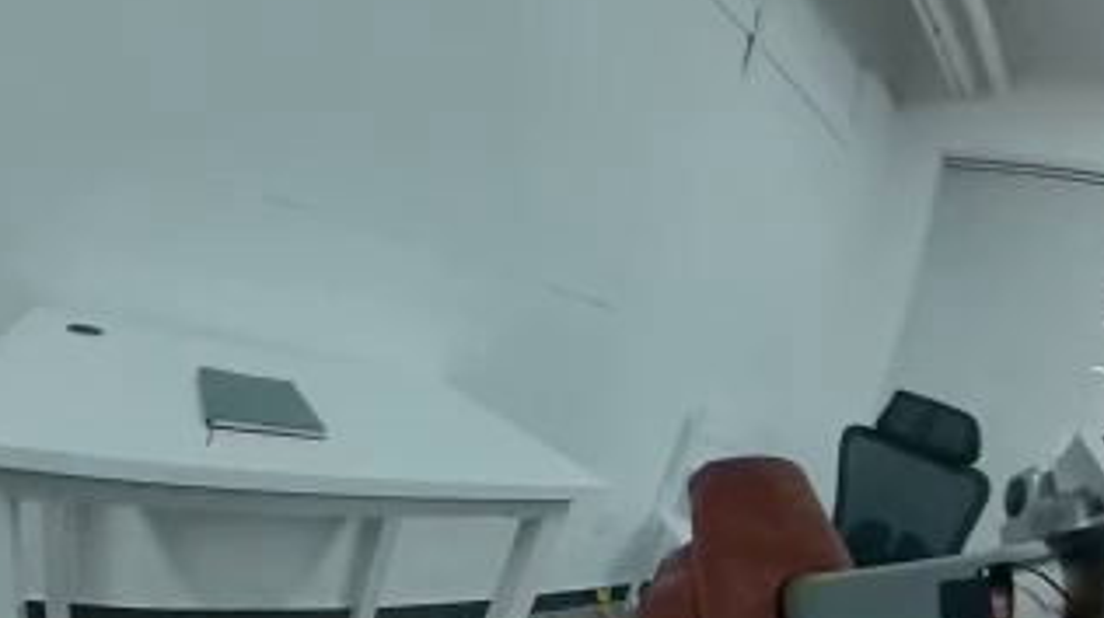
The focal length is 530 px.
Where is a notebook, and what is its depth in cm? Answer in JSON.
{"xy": [267, 410], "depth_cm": 73.2}
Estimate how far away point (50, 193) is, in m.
0.829
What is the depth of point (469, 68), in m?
1.239
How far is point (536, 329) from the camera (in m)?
1.570
